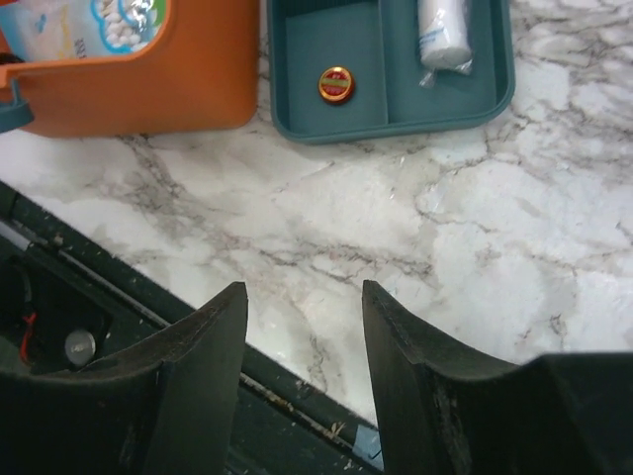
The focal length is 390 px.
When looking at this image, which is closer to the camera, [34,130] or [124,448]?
[124,448]

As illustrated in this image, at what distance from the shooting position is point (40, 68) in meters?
0.195

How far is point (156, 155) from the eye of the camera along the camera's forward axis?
1.050ft

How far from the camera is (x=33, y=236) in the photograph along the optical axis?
0.361m

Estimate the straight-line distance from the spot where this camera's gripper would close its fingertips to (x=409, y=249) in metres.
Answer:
0.142

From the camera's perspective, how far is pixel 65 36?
0.274 meters

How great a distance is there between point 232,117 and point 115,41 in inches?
3.53

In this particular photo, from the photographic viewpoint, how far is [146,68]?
0.642 ft

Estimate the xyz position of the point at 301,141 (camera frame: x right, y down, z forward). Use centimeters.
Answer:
(-1.2, -6.8, 26.6)

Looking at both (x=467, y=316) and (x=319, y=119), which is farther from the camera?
(x=319, y=119)

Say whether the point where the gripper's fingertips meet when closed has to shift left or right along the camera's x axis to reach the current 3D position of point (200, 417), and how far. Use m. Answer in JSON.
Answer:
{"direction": "left", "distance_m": 0.021}

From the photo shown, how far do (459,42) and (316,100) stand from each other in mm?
103

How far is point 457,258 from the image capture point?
0.867ft

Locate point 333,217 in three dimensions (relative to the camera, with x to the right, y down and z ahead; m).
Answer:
(0.011, -0.016, 0.285)

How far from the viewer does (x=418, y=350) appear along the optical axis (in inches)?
3.16

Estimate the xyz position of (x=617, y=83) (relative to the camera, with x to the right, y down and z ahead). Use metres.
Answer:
(0.191, -0.100, 0.246)

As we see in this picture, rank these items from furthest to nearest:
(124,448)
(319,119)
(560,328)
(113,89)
(319,119) > (560,328) > (113,89) > (124,448)

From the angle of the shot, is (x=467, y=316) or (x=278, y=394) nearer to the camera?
(x=467, y=316)

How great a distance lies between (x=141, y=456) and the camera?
6.4 centimetres

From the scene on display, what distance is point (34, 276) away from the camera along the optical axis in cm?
33.6

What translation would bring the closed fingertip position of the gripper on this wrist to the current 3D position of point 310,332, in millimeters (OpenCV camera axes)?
(-1, 49, 137)

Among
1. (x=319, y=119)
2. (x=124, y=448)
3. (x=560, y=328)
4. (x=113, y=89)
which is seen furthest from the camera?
(x=319, y=119)

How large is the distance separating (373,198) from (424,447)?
22.4 cm

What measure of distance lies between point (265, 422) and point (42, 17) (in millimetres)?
345

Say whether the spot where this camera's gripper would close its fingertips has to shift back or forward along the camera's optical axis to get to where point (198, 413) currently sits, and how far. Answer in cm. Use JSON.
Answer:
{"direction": "back", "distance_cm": 6.3}

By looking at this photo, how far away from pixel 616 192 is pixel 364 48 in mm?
194

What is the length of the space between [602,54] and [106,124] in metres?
0.348
